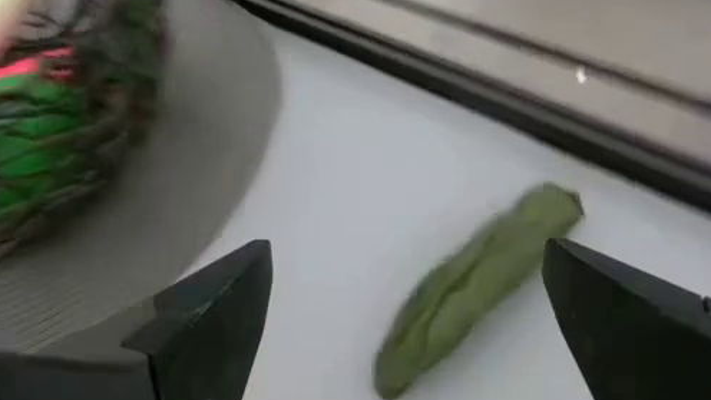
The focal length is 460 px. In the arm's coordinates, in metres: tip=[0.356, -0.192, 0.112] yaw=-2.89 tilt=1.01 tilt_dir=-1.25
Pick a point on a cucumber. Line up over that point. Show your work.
Cucumber: pixel (463, 288)
Spot straight below the gripper: (412, 374)
Gap right in the picture ≈ 0.024 m
Gap up in the picture ≈ 0.033 m
Picture right, in the arm's axes = (cos(yaw), sin(yaw)) = (cos(-2.89), sin(-2.89)) = (-0.969, -0.249)
Picture up, in the arm's axes = (-sin(yaw), cos(yaw)) = (0.249, -0.969)
Move = gap right × picture right + gap up × picture up = 0.024 × (-0.969, -0.249) + 0.033 × (0.249, -0.969) = (-0.015, -0.038) m
New position = tip + move = (0.356, -0.192) + (-0.015, -0.038) = (0.341, -0.230) m
Length of the move = √((-0.015)² + (-0.038)²) = 0.041 m
Already lined up (within 0.02 m)? 0.041 ≥ 0.02, so no
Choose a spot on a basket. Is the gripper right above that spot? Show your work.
Basket: pixel (13, 191)
Spot straight below the gripper: (412, 374)
Gap right in the picture ≈ -0.166 m
Gap up in the picture ≈ 0.060 m
Picture right, in the arm's axes = (cos(yaw), sin(yaw)) = (cos(-2.89), sin(-2.89)) = (-0.969, -0.249)
Picture up, in the arm's axes = (-sin(yaw), cos(yaw)) = (0.249, -0.969)
Move = gap right × picture right + gap up × picture up = -0.166 × (-0.969, -0.249) + 0.060 × (0.249, -0.969) = (0.176, -0.017) m
New position = tip + move = (0.356, -0.192) + (0.176, -0.017) = (0.532, -0.209) m
Length of the move = √(0.176² + (-0.017)²) = 0.177 m
Lined up (within 0.02 m)? 0.177 ≥ 0.02, so no
